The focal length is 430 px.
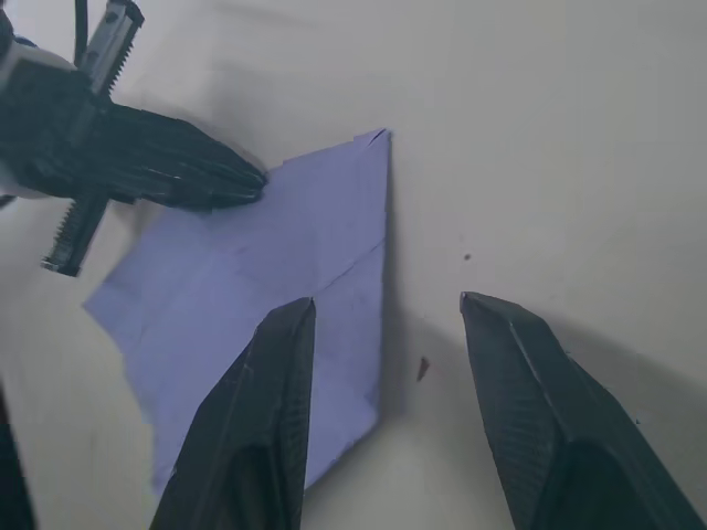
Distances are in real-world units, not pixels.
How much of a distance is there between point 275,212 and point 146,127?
6.7 cm

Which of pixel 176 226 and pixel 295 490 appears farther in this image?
pixel 176 226

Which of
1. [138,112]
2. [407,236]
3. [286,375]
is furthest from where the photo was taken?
[138,112]

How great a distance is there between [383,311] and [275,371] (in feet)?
0.21

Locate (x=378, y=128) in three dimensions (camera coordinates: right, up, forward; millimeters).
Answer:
(9, 47, 151)

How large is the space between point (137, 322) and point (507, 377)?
6.70 inches

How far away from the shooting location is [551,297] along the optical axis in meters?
0.10

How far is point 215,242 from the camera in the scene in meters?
0.18

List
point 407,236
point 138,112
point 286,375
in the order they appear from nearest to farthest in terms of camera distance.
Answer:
point 286,375
point 407,236
point 138,112

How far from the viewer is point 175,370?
16.9cm

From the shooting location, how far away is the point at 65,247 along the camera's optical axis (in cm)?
18.1

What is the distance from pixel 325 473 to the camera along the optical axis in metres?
0.12

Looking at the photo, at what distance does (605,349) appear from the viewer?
0.10 meters

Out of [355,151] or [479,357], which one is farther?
[355,151]

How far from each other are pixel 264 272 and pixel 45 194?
109mm

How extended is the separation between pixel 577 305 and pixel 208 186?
5.34 inches

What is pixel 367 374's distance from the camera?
0.12m

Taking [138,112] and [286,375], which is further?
[138,112]

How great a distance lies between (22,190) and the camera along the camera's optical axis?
17.8 cm

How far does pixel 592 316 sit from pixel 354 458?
7.0 cm

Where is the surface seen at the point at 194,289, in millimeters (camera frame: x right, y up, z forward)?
(-66, -11, 179)

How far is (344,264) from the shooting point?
14.0 cm

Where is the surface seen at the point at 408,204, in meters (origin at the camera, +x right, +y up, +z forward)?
(0.017, 0.018, 0.135)
